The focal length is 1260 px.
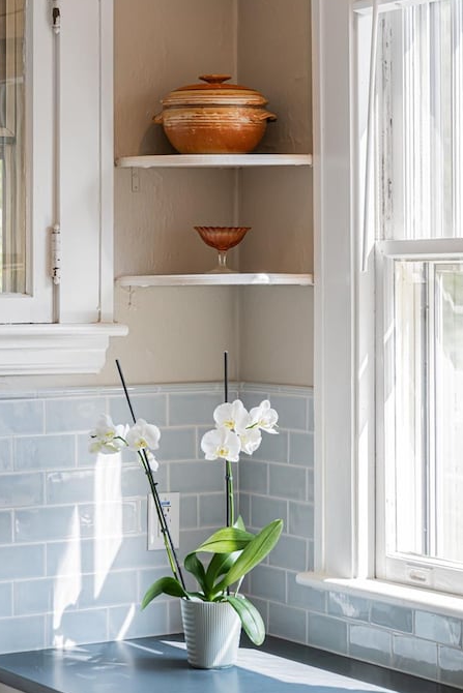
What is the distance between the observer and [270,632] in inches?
122

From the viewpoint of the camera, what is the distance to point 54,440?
2.95 m

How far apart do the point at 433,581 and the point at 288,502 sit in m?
0.48

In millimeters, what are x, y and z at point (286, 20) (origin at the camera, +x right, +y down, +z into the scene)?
(132, -788, 3020)

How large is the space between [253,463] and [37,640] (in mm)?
670

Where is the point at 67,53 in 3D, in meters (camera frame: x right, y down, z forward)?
(-0.38, -0.68, 2.92)

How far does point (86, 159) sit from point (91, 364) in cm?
48

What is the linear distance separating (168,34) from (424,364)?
1051mm

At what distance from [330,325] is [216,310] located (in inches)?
16.1

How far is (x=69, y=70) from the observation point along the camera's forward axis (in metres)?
2.92

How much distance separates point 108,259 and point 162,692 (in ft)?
3.29

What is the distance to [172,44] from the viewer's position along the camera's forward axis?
3099 mm

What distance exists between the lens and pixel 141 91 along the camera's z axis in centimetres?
305

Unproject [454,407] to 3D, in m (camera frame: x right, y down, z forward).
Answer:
(0.47, 0.13, 2.68)

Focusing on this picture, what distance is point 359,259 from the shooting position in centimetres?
282

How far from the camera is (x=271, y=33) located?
307 cm

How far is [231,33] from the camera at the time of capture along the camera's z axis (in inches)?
126

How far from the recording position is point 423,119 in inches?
107
